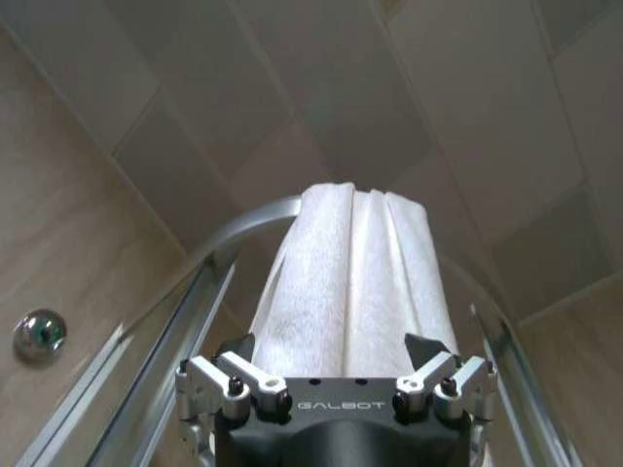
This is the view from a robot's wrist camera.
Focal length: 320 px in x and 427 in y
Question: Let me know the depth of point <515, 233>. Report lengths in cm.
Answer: 97.7 cm.

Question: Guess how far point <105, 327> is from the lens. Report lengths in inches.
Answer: 33.4 in.

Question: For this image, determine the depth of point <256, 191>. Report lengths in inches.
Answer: 40.8 in.

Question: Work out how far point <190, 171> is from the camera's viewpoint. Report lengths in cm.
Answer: 104.2 cm.

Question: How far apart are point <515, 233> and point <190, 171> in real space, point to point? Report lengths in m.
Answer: 1.046 m.

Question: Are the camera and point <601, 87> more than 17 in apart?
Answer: Yes.

